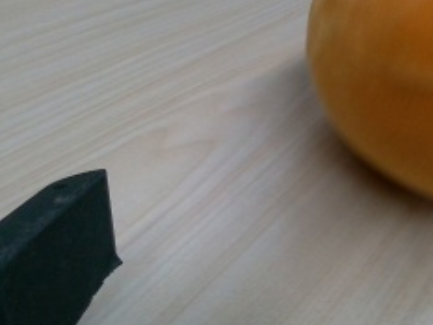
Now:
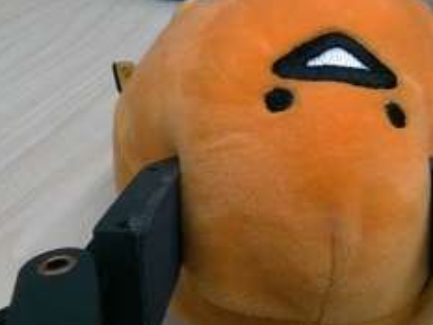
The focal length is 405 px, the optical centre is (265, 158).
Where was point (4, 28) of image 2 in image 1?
out of view
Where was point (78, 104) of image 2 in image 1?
[267, 21]
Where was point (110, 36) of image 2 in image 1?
out of view
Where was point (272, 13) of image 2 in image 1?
out of view
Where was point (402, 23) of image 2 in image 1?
out of view
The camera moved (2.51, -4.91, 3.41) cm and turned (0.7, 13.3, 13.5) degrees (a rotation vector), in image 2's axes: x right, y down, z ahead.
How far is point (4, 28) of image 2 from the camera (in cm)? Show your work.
Match in image 1: out of view, so can't triangulate
Depth: about 28.6 cm
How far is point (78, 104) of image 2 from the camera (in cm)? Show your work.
Match in image 1: (267, 21)
Lens distortion: small
Without the rotation = (267, 21) rotated by (-0.7, -13.3, -13.5) degrees = (139, 36)
Parallax in y = 36 - 104 = -68 px
Pixels from centre = 36 - 158 = -122 px
Depth = (focal length * move down - pixels from centre * move ahead) / parallax = (405 * (-4.91) - (-122) * 3.41) / (-68) = (-1988.55 - (-416.02)) / (-68) = -1572.53 / (-68) = 23.1 cm
